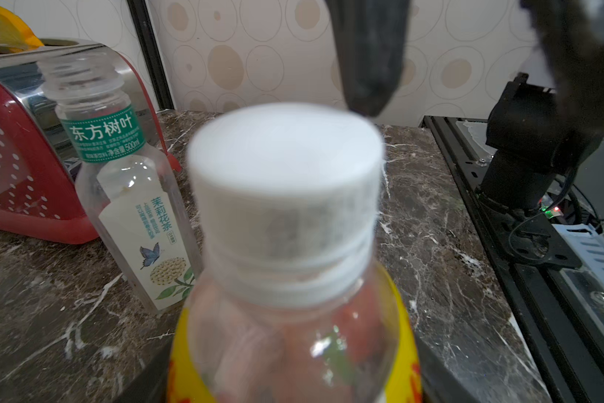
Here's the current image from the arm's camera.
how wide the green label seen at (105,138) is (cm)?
2.6
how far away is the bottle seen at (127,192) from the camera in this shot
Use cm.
16.8
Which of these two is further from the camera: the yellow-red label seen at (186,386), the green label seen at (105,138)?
green label
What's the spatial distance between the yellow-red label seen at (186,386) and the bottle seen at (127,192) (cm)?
14.2
